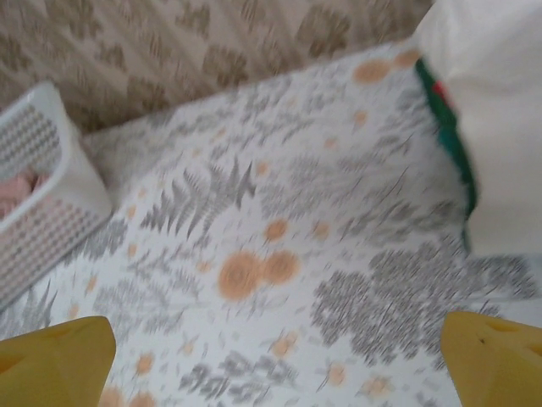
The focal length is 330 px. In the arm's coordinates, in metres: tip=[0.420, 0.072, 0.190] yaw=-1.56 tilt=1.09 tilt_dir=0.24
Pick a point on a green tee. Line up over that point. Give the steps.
Green tee: pixel (448, 127)
Spot straight below the gripper: (377, 385)
Gap right in the image ≈ 0.096 m
Gap up in the image ≈ 0.180 m
Image right, in the arm's axes = (cos(yaw), sin(yaw)) = (cos(-1.56), sin(-1.56)) = (0.011, -1.000)
Image up, in the arm's axes = (-sin(yaw), cos(yaw)) = (1.000, 0.011)
Move = gap right × image right + gap up × image up = 0.096 × (0.011, -1.000) + 0.180 × (1.000, 0.011) = (0.181, -0.094) m
New position = tip + move = (0.420, 0.072) + (0.181, -0.094) = (0.601, -0.022) m
Length of the move = √(0.181² + (-0.094)²) = 0.204 m
Lined up already (within 0.02 m)? 0.204 ≥ 0.02, so no
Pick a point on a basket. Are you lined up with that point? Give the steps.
Basket: pixel (43, 195)
Spot straight below the gripper: (377, 385)
Gap right in the image ≈ -0.281 m
Gap up in the image ≈ 0.174 m
Image right, in the arm's axes = (cos(yaw), sin(yaw)) = (cos(-1.56), sin(-1.56)) = (0.011, -1.000)
Image up, in the arm's axes = (-sin(yaw), cos(yaw)) = (1.000, 0.011)
Move = gap right × image right + gap up × image up = -0.281 × (0.011, -1.000) + 0.174 × (1.000, 0.011) = (0.171, 0.283) m
New position = tip + move = (0.420, 0.072) + (0.171, 0.283) = (0.591, 0.355) m
Length of the move = √(0.171² + 0.283²) = 0.331 m
Lined up (within 0.02 m)? 0.331 ≥ 0.02, so no
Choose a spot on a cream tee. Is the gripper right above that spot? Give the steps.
Cream tee: pixel (500, 102)
Spot straight below the gripper: (377, 385)
Gap right in the image ≈ 0.104 m
Gap up in the image ≈ 0.120 m
Image right, in the arm's axes = (cos(yaw), sin(yaw)) = (cos(-1.56), sin(-1.56)) = (0.011, -1.000)
Image up, in the arm's axes = (-sin(yaw), cos(yaw)) = (1.000, 0.011)
Move = gap right × image right + gap up × image up = 0.104 × (0.011, -1.000) + 0.120 × (1.000, 0.011) = (0.121, -0.103) m
New position = tip + move = (0.420, 0.072) + (0.121, -0.103) = (0.541, -0.031) m
Length of the move = √(0.121² + (-0.103)²) = 0.159 m
Lined up (within 0.02 m)? 0.159 ≥ 0.02, so no
